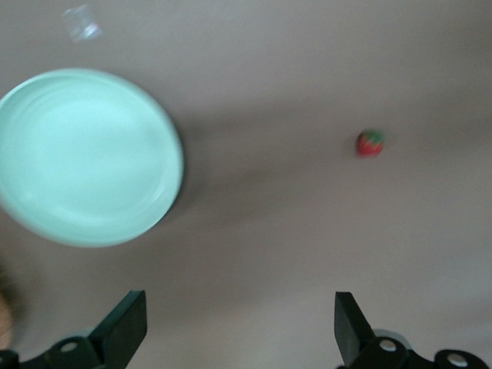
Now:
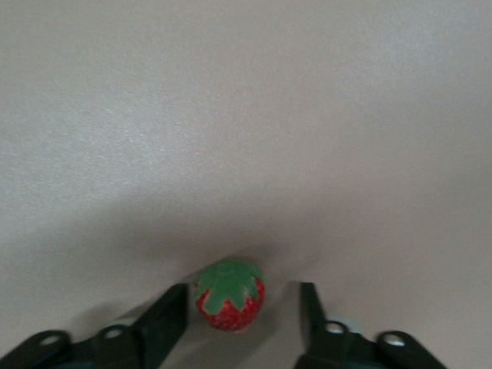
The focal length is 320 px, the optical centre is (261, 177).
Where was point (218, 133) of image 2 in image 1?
[364, 64]
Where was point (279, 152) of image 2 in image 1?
[384, 76]
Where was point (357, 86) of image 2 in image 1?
[427, 52]
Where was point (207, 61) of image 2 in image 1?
[368, 31]
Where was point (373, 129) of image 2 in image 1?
[428, 74]
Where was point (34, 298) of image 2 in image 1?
[290, 111]
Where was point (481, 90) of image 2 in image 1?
[489, 64]
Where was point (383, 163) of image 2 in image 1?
[426, 90]
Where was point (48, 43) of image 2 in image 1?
[313, 16]
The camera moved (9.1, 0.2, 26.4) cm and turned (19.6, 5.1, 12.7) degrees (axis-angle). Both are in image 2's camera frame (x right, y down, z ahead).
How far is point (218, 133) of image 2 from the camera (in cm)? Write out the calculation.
Match in image 1: (364, 64)
Lens distortion: small
Corrected for the turn = (364, 64) rotated by (-19.6, -5.1, -12.7) degrees = (314, 163)
Parallax in x = 314 - 218 = 96 px
Pixels from centre = 314 - 261 = 53 px
Depth = (focal length * move right - pixels from centre * move ahead) / parallax = (320 * 9.1 - 53 * 26.4) / 96 = (2912 - 1399.2) / 96 = 1512.8 / 96 = 15.8 cm
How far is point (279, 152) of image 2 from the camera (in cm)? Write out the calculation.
Match in image 1: (384, 76)
Lens distortion: small
Corrected for the turn = (384, 76) rotated by (-19.6, -5.1, -12.7) degrees = (335, 170)
Parallax in x = 335 - 279 = 56 px
Pixels from centre = 335 - 261 = 74 px
Depth = (focal length * move right - pixels from centre * move ahead) / parallax = (320 * 9.1 - 74 * 26.4) / 56 = (2912 - 1953.6) / 56 = 958.4 / 56 = 17.1 cm
